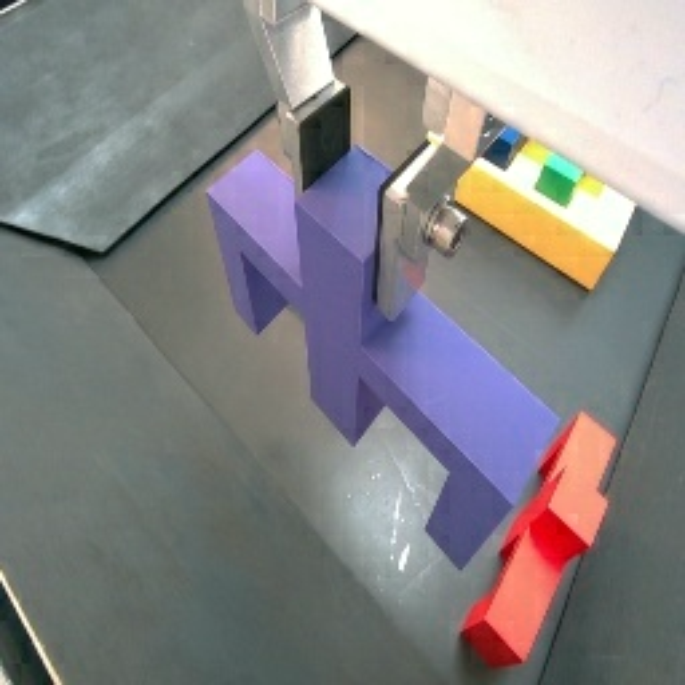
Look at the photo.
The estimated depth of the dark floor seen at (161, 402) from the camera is 0.388m.
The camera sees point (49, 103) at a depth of 0.472m.
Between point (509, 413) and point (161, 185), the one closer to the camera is point (509, 413).
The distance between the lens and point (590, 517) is 0.276m.
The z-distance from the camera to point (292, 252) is 0.169m.
